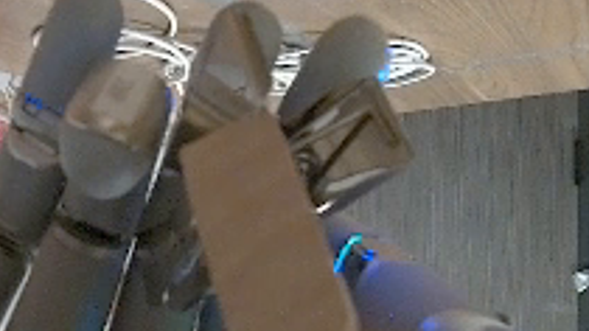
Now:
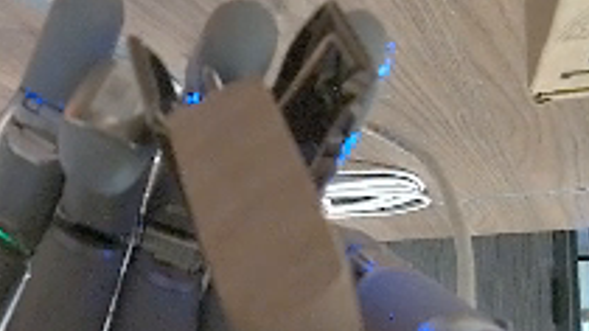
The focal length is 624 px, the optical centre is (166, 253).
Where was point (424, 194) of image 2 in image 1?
[428, 63]
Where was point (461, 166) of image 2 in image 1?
[465, 30]
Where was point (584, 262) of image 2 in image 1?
out of view
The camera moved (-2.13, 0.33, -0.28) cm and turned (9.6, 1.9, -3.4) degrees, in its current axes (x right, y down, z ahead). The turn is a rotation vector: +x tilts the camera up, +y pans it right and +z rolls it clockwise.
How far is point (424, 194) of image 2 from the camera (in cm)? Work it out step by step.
Match in image 1: (428, 63)
Lens distortion: small, but non-square pixels can throw off triangulation
Depth by eye ~ 63.0 cm
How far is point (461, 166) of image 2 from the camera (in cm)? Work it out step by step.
Match in image 1: (465, 30)
Lens distortion: small, but non-square pixels can throw off triangulation
Depth by eye ~ 54.5 cm
